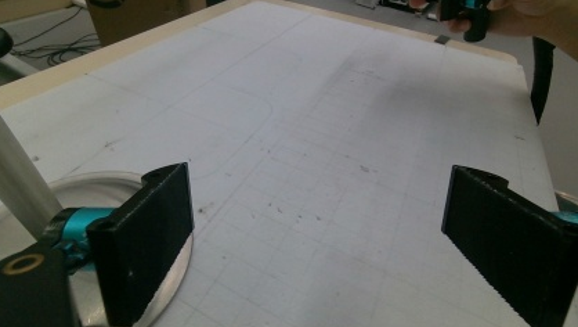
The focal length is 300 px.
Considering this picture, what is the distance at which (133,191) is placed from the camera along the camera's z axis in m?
0.229

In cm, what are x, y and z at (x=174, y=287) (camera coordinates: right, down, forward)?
(-6.8, 7.4, 17.8)

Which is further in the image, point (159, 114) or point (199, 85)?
point (199, 85)

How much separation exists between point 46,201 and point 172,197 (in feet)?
0.430

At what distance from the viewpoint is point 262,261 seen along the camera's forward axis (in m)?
0.198

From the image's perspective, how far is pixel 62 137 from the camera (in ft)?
0.882

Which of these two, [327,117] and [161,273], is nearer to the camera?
[161,273]

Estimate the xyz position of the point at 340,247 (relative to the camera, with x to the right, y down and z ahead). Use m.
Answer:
(0.037, 0.059, 0.212)

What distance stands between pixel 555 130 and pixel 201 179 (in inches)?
80.61

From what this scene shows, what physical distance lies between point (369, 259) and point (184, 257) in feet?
0.407

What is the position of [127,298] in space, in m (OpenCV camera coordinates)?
(-0.034, 0.029, 0.063)

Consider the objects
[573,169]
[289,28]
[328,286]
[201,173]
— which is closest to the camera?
[328,286]

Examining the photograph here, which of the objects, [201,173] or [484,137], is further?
[484,137]

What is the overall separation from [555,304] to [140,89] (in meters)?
0.374

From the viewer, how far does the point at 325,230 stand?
22.1cm

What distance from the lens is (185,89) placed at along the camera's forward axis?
348 millimetres

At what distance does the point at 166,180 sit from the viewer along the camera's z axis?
7.9 centimetres

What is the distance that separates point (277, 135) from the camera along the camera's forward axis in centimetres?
30.0

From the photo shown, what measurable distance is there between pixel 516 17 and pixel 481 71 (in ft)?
0.471

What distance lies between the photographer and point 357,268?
7.92 inches

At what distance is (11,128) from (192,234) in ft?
0.711

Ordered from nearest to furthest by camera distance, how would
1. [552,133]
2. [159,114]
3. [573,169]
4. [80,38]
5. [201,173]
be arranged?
[201,173] < [159,114] < [573,169] < [552,133] < [80,38]

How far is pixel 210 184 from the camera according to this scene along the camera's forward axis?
0.798 feet
